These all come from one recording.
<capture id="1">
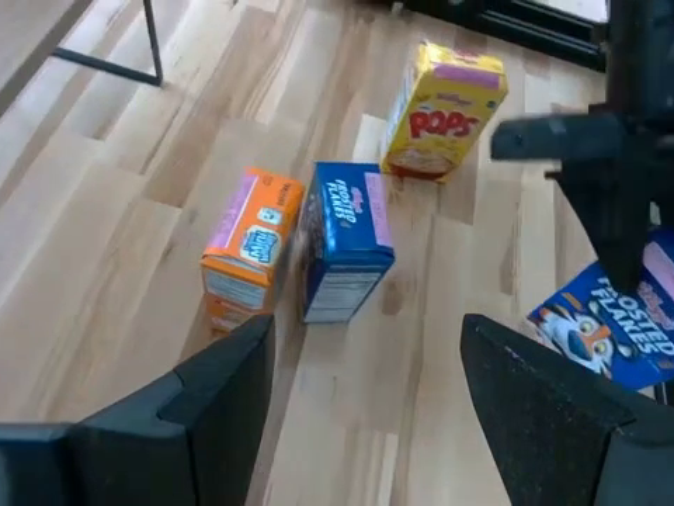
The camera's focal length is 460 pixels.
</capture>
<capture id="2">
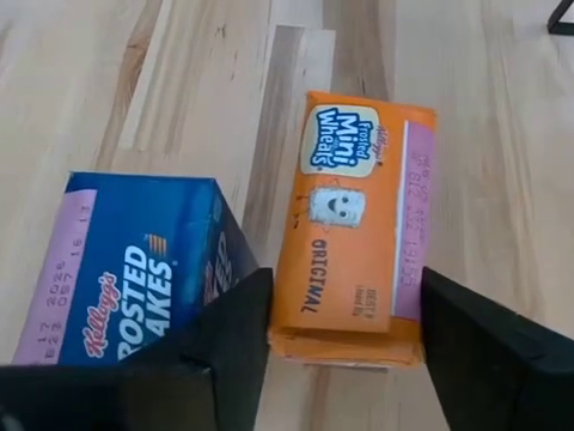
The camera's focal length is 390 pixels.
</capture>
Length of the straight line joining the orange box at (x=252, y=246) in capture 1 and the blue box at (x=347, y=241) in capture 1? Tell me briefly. Best guess: 5.6 cm.
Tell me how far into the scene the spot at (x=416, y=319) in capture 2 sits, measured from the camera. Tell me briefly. 9.0 cm or so.
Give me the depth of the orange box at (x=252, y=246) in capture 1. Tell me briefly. It's about 25.4 cm away.
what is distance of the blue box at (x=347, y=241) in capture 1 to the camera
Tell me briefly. Its depth is about 27.0 cm.
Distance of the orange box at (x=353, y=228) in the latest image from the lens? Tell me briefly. 9.5 cm.
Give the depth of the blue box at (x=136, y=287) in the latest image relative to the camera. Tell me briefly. Its depth is about 9.5 cm.
